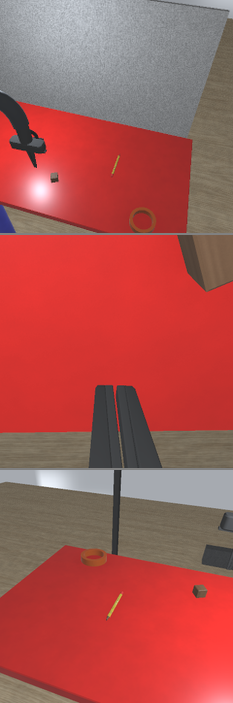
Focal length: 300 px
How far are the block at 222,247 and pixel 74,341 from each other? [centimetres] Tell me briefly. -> Roughly 9.8 centimeters.
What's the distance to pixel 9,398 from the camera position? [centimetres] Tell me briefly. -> Looks like 20.7 centimeters.
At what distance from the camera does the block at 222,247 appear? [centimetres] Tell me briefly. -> Around 13.6 centimeters.
